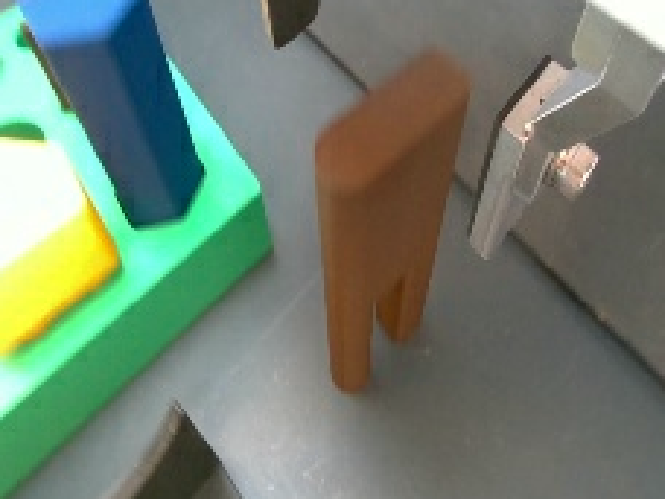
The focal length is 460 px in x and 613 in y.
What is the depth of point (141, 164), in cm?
22.6
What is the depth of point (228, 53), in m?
0.396
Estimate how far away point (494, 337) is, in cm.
28.4
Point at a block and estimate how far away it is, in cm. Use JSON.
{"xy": [383, 170], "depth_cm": 15.0}
